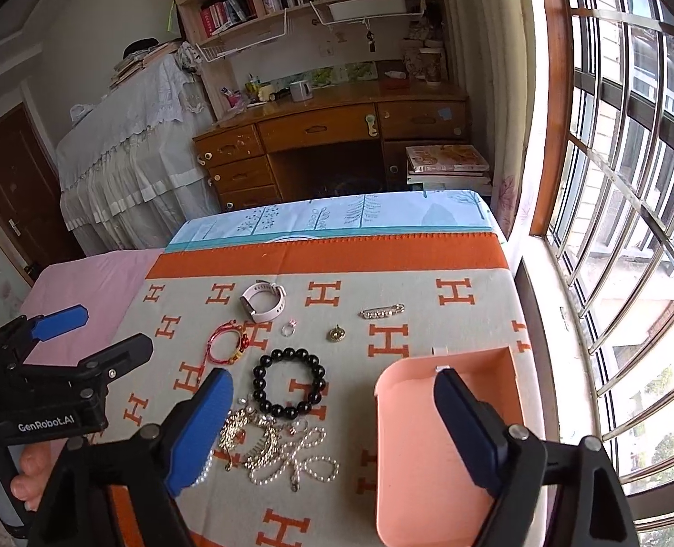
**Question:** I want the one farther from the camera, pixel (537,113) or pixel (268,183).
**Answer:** Measured from the camera, the farther of pixel (537,113) and pixel (268,183) is pixel (268,183).

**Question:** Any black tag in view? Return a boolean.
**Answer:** False

